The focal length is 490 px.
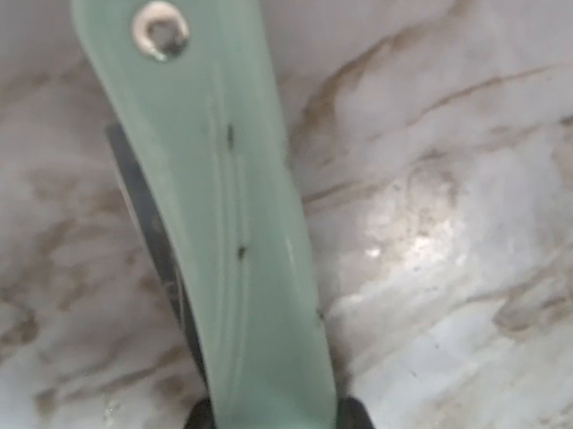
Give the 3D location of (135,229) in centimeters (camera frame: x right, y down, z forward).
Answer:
(-2.4, 0.2, 7.9)

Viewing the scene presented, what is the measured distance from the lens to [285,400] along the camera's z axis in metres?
0.088

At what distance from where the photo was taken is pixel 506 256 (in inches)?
3.49

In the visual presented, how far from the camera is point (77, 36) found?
6.3 centimetres

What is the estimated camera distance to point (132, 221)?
78 millimetres

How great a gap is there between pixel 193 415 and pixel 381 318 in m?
0.038

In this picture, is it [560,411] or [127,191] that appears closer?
[127,191]

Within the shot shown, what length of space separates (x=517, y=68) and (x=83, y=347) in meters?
0.083

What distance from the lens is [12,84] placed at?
66 millimetres

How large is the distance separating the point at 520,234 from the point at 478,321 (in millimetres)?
18

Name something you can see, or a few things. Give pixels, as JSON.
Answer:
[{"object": "mint-blue fruit knife", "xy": [203, 161]}]

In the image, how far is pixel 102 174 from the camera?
0.242 ft

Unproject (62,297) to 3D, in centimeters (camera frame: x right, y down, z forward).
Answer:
(-3.8, 1.2, 8.4)

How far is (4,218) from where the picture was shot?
2.99 inches

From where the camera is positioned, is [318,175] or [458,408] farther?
[458,408]

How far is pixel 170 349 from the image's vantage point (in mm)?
92

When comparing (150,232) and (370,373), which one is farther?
(370,373)
